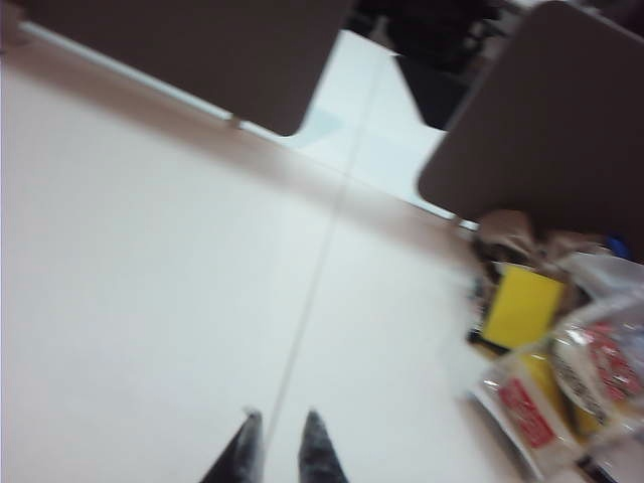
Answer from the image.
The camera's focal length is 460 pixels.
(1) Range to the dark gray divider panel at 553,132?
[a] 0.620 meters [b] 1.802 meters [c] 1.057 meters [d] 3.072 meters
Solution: [a] 0.620 meters
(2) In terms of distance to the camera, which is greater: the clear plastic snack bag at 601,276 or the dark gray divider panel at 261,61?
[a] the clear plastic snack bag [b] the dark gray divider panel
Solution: [b] the dark gray divider panel
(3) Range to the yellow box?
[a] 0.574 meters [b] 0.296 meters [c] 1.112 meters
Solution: [a] 0.574 meters
